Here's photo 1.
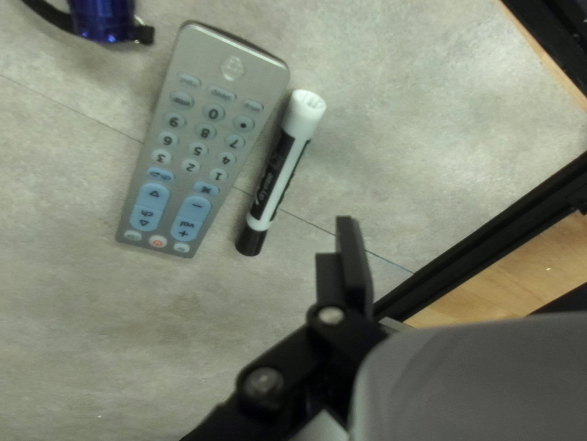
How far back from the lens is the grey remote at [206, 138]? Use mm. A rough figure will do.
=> 216
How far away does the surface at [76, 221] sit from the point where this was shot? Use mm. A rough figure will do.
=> 289
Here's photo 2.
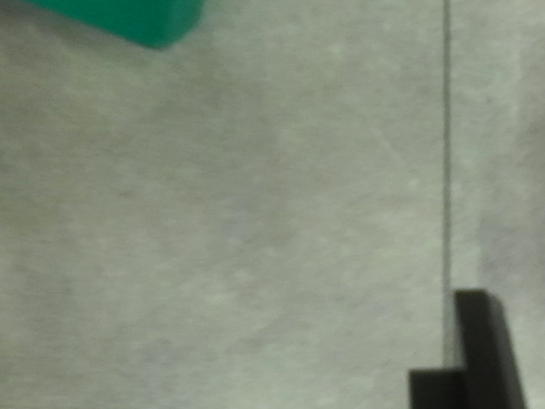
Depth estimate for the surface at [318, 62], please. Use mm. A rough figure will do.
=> 250
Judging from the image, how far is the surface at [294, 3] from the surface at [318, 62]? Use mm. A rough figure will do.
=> 16
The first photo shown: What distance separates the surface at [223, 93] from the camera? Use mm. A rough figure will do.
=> 197
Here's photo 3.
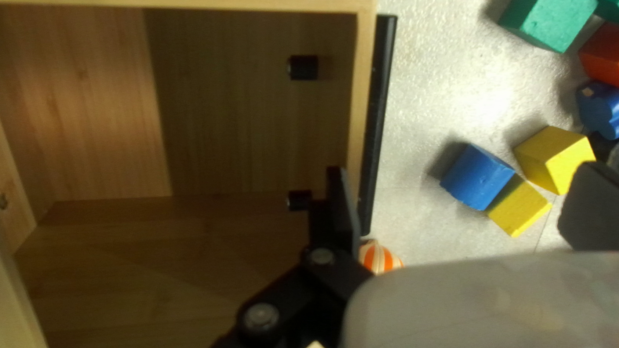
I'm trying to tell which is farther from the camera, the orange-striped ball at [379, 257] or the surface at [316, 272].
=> orange-striped ball at [379, 257]
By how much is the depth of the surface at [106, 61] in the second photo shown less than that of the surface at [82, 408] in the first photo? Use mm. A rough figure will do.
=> 225
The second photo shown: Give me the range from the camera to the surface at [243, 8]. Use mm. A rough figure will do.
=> 249
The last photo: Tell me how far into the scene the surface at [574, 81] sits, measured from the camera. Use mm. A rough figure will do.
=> 300
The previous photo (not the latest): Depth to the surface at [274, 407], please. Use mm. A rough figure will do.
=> 294
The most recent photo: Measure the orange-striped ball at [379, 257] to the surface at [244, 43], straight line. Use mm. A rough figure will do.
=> 191
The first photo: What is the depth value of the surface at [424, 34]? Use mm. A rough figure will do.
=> 209
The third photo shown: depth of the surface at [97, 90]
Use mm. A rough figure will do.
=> 247
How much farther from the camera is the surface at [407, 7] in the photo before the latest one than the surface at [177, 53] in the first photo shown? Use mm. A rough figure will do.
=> 56
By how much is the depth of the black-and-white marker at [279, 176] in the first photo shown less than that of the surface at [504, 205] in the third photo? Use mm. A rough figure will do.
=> 71
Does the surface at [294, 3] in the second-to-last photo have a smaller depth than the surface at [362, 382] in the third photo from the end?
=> No.
